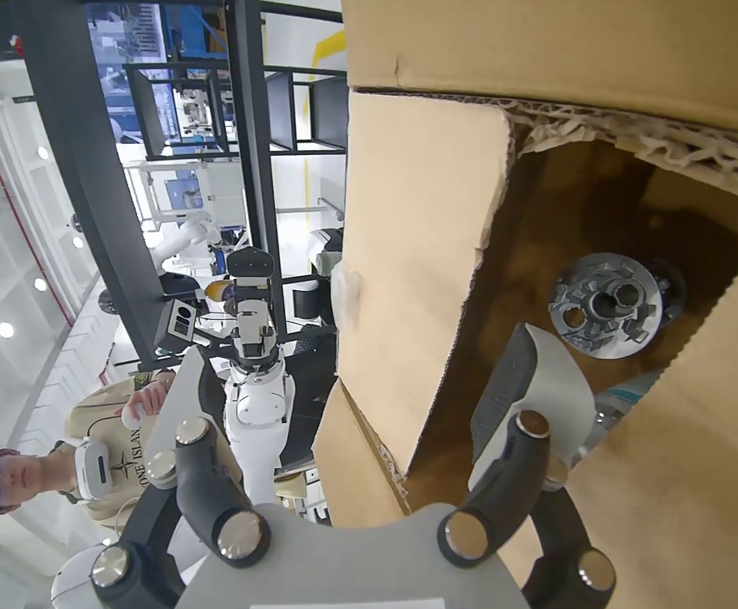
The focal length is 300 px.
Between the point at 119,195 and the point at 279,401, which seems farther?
the point at 119,195

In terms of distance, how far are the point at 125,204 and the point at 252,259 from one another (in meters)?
0.582

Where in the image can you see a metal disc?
(604, 303)

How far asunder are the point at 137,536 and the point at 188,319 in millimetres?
383

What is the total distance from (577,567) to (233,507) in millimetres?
75

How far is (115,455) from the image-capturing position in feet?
2.647

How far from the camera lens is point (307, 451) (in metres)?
0.942

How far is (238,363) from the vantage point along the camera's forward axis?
43.0cm

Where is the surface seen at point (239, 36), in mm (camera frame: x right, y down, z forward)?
(-287, -592, 655)

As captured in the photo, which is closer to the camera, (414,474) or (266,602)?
(266,602)

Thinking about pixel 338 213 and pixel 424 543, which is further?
pixel 338 213

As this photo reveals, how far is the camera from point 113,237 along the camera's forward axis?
622mm

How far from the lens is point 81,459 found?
75.6 cm

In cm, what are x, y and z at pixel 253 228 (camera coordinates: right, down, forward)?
(-35.3, -22.1, 93.3)

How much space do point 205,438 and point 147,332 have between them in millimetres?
799

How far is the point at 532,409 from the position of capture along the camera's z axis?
0.242 ft

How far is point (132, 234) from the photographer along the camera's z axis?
2.442 feet

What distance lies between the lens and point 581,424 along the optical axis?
71mm
